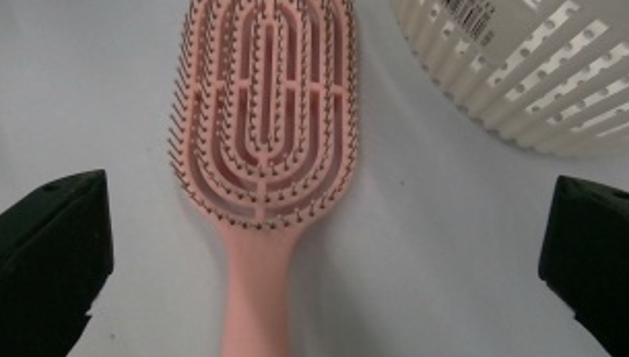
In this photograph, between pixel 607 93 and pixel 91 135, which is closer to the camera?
pixel 607 93

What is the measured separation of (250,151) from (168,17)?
7.9 centimetres

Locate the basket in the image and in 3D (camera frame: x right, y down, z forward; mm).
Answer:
(555, 38), at (63, -37, 120)

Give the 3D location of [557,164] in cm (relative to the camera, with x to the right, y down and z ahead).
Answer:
(9.8, -0.6, 19.0)

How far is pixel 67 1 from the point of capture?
19.2 centimetres

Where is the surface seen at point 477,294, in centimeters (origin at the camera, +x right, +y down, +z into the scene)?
(6.1, 4.3, 17.7)

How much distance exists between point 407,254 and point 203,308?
8.1cm

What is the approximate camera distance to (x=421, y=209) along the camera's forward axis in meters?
0.182

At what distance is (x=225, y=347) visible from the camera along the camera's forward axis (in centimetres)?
14.9

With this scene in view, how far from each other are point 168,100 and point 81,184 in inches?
4.93

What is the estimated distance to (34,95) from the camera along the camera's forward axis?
7.18 inches

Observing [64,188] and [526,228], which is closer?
[64,188]

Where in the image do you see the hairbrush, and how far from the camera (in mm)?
(267, 122), 173 mm

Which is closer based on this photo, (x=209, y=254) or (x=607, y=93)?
(x=607, y=93)

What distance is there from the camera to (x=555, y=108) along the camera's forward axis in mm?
147

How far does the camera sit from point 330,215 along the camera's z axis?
17.9 centimetres

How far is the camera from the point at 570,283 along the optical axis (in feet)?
0.296

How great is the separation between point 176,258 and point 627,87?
0.156 m

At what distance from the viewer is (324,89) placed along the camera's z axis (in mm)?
179
